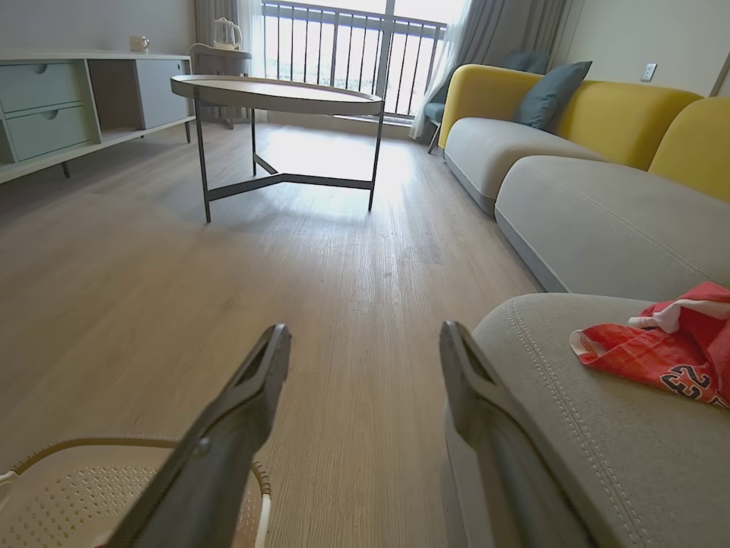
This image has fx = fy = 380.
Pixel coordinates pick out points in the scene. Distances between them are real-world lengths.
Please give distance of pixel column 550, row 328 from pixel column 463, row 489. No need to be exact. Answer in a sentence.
They're about 221 millimeters apart.
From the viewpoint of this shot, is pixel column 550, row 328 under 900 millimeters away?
yes
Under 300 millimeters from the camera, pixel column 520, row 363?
no
